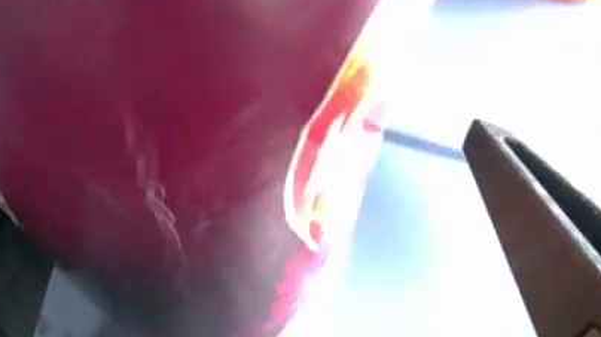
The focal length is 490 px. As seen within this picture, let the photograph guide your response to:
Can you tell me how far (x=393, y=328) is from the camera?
211 millimetres

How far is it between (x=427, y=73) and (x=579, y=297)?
219 mm

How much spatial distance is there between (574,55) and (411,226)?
0.502ft

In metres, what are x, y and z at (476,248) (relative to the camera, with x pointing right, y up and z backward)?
(0.077, -0.035, -0.233)

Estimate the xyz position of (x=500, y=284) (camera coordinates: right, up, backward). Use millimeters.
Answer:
(84, -49, -224)

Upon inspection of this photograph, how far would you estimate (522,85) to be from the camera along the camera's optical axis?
0.29 metres

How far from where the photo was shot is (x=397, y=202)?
9.61 inches

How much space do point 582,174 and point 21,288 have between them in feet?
0.82

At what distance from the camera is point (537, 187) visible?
0.10m

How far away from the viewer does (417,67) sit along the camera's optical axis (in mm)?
295

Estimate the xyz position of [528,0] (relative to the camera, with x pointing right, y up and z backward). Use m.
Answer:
(0.142, 0.106, -0.330)

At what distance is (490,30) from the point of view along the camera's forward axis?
31.4 cm

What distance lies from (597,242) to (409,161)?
16.5cm

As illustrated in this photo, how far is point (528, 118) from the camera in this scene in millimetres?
275

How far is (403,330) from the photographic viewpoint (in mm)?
211

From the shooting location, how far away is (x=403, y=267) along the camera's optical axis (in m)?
0.23
